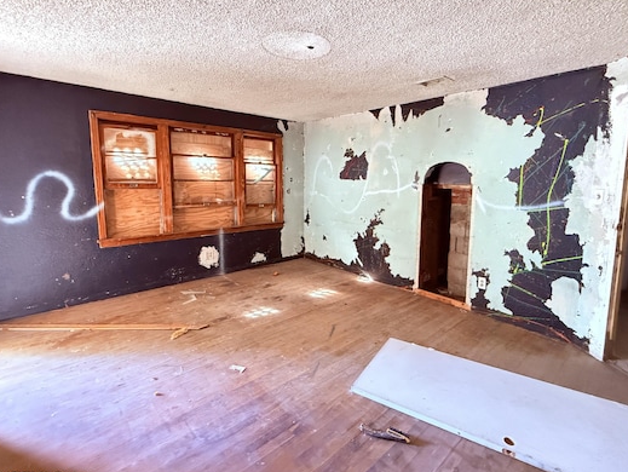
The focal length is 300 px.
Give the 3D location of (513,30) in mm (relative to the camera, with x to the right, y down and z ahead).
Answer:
(1282, -1316, 1776)

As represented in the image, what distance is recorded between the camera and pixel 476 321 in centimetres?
312

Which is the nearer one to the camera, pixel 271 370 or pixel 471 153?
pixel 271 370

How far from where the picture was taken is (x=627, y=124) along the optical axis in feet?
6.97

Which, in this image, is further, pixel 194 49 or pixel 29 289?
pixel 29 289

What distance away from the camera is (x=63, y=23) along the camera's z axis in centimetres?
191

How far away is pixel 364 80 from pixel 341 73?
0.32m

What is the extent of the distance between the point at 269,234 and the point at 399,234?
220 cm

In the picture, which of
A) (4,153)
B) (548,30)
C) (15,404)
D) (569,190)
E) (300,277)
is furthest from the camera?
(300,277)

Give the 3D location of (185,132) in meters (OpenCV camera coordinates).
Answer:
(-1.69, -1.39, 4.05)

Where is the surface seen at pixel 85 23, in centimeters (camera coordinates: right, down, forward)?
(-143, -134, 190)

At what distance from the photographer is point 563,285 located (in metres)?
2.65

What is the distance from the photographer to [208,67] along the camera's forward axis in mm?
2608

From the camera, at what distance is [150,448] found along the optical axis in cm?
174

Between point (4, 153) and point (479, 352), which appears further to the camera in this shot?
point (4, 153)

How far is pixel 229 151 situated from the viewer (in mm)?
4482

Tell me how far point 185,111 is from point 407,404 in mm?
4069

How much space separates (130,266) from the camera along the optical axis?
12.9 feet

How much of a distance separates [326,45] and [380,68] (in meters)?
0.67

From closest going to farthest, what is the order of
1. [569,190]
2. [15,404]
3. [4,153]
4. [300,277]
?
[15,404]
[569,190]
[4,153]
[300,277]

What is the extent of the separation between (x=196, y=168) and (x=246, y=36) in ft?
8.35

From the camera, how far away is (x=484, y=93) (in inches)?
117

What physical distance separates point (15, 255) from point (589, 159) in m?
5.46
